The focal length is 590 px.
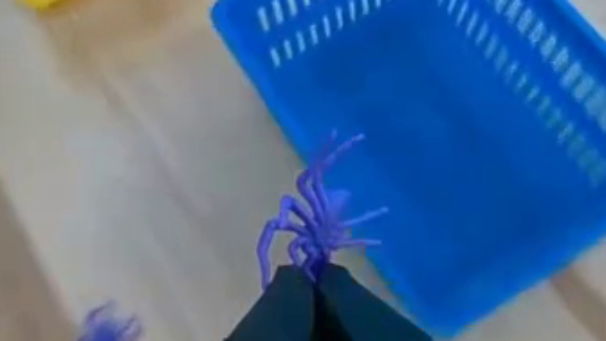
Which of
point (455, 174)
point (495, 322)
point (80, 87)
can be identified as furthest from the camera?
point (80, 87)

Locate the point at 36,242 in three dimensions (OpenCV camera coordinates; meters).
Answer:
(-0.125, 0.034, 0.266)

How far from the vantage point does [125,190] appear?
27.2 centimetres

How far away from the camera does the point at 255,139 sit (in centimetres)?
27.8

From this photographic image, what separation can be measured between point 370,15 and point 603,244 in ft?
0.478

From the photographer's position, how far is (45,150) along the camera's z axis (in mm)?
282

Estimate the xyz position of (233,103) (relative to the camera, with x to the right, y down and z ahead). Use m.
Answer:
(-0.034, -0.032, 0.285)

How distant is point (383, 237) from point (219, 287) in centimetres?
7.5

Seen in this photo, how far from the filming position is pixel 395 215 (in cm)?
26.1

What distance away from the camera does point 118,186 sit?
0.273m

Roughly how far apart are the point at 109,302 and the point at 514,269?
6.64 inches

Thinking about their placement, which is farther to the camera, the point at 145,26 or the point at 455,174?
the point at 145,26

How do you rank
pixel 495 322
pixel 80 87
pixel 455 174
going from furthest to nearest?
pixel 80 87
pixel 455 174
pixel 495 322

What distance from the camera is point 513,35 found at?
254 mm

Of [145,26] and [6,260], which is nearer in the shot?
[6,260]

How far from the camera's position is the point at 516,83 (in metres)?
0.266

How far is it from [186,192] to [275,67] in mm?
72

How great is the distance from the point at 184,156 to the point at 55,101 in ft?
0.251

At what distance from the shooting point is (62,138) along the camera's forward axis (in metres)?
0.284

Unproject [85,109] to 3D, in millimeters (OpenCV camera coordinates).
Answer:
(-109, -31, 288)

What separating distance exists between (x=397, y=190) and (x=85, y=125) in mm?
155

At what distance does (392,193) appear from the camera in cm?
26.4

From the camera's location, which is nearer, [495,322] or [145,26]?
[495,322]
